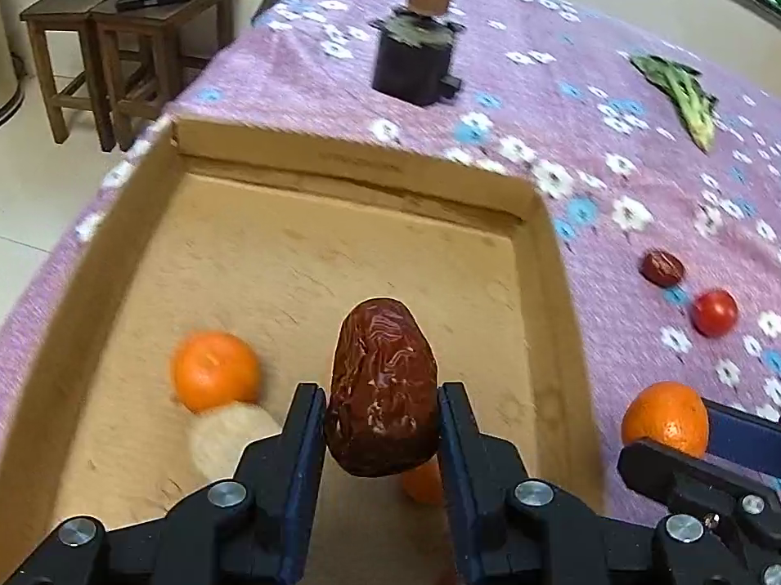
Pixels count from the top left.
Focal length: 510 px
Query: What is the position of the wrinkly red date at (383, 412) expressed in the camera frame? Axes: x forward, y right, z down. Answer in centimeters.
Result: 10.6, 0.1, 3.1
